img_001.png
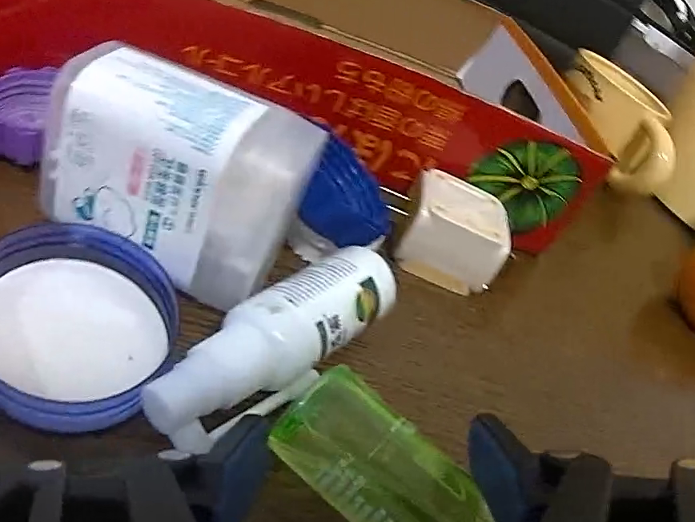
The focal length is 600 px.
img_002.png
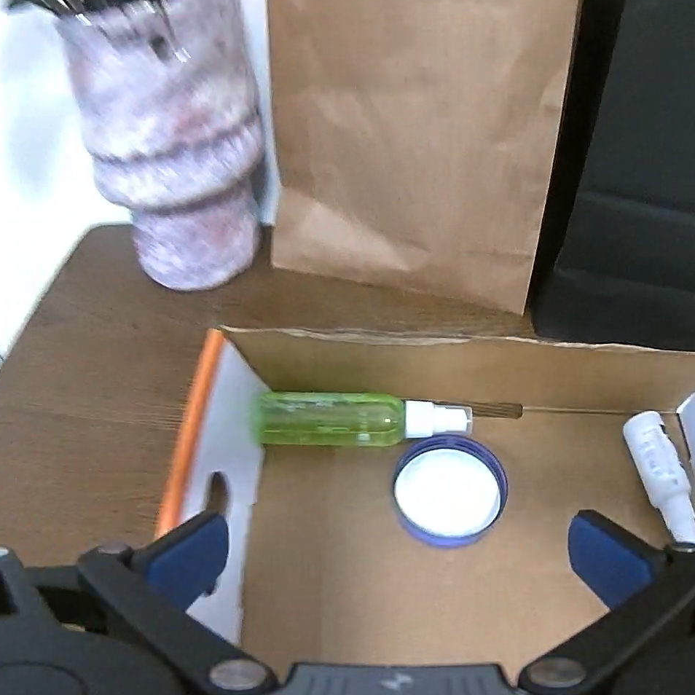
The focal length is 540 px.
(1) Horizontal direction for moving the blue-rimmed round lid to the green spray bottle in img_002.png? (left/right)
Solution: Left.
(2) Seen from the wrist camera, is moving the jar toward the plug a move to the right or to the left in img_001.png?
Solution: Right.
